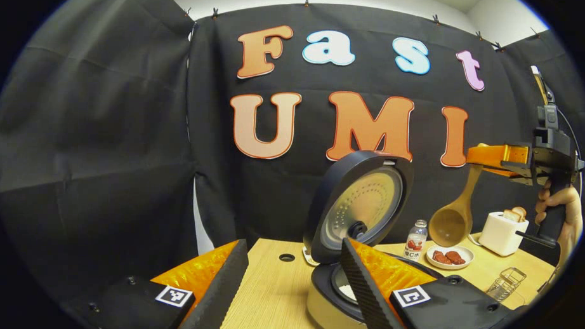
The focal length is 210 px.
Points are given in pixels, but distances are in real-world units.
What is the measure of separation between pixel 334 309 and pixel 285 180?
0.647 meters

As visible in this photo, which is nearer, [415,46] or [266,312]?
[266,312]

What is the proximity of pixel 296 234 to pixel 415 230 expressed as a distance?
0.522m

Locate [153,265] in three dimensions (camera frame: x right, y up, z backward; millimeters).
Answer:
(-563, -472, -587)

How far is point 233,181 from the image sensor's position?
969 millimetres

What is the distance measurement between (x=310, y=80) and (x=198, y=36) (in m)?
0.728

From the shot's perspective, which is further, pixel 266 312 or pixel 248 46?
pixel 248 46

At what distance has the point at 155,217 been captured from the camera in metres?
0.645

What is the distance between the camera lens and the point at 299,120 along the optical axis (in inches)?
31.73

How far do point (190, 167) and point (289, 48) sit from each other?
31.46 inches

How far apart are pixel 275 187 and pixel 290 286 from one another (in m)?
0.483

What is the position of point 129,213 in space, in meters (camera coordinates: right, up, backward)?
(-0.563, -0.195, -0.518)

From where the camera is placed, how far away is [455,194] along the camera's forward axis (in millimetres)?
723

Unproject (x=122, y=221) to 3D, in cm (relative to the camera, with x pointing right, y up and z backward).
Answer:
(-57.1, -22.2, -48.0)

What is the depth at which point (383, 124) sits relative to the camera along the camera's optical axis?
29.53 inches

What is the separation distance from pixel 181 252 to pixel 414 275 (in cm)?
99.6

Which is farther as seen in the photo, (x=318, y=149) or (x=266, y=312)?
(x=318, y=149)

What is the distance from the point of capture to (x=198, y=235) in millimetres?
925

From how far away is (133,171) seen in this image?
1.832 ft

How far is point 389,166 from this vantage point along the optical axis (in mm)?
324

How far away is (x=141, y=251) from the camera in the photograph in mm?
543
